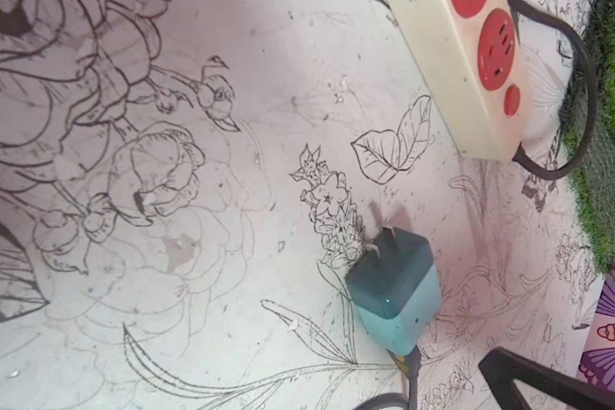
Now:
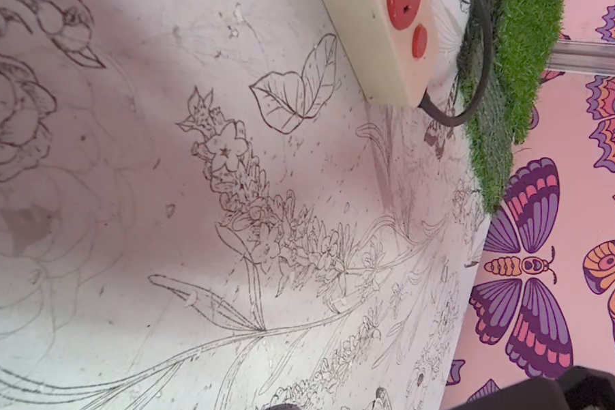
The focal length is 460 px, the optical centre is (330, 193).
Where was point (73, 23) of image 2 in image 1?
[221, 99]
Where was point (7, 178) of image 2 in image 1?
[168, 213]
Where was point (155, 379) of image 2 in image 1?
[260, 391]
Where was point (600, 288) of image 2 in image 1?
out of view
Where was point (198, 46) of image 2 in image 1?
[310, 111]
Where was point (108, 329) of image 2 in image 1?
[227, 341]
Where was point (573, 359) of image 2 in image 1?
out of view
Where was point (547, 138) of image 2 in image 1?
out of view
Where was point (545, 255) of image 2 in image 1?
out of view
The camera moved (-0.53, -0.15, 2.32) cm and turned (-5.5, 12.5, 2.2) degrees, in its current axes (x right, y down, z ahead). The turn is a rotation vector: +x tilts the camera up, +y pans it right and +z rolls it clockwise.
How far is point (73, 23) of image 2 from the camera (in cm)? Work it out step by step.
Same point in image 1: (221, 99)
Lens distortion: small, but non-square pixels can throw off triangulation
Estimated depth ≈ 11.8 cm
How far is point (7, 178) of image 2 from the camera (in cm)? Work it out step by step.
Same point in image 1: (168, 213)
Lens distortion: small
Corrected for the turn = (168, 213) rotated by (5.5, -12.5, -2.2) degrees = (44, 177)
Disparity in x = 44 - 7 = 37 px
Pixels from centre = 44 - 330 = -286 px
Depth = (focal length × move right - pixels from centre × move ahead) / disparity = (460 × (-0.53) - (-286) × 2.32) / 37 = (-243.8 - (-663.52)) / 37 = 419.72 / 37 = 11.3 cm
